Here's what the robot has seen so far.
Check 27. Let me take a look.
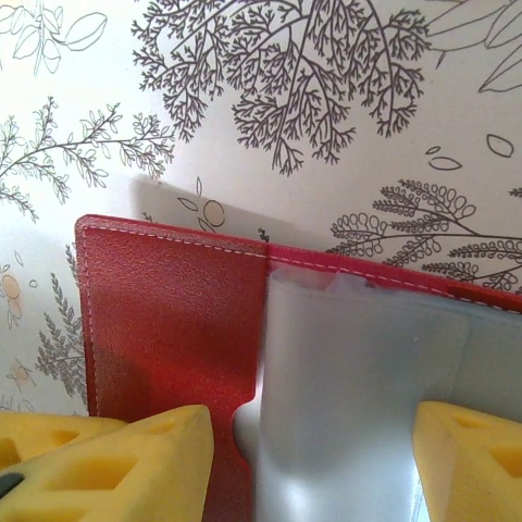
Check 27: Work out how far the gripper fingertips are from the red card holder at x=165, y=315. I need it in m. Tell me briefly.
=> Distance is 0.049 m.
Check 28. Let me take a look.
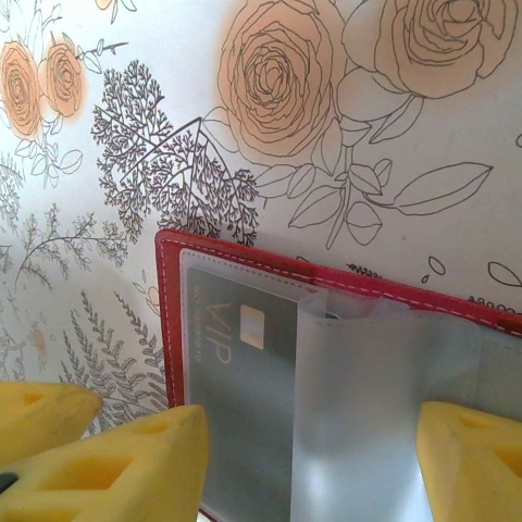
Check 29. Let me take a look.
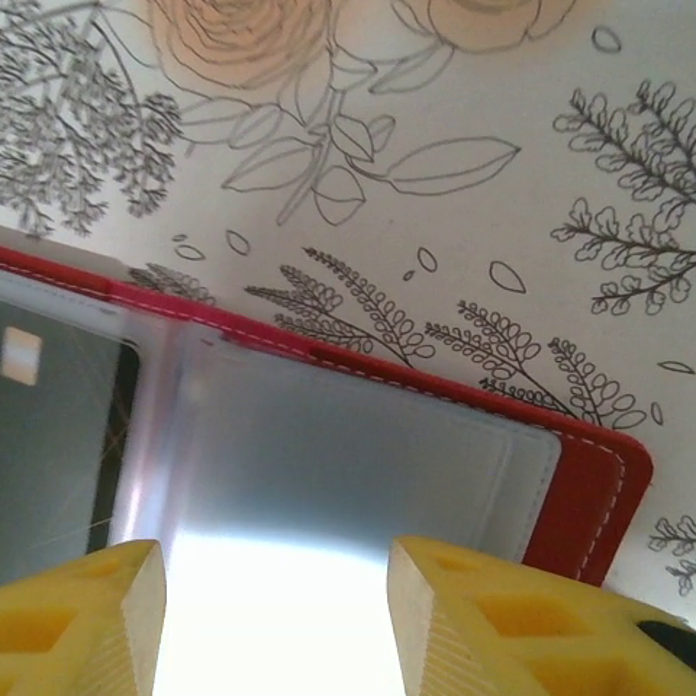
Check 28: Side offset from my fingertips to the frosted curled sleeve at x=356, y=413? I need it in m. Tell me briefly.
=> Around 0.009 m right.
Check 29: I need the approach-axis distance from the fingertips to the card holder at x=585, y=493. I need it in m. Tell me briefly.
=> About 0.006 m, forward only.
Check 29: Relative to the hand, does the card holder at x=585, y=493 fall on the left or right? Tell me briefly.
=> Right, I think.
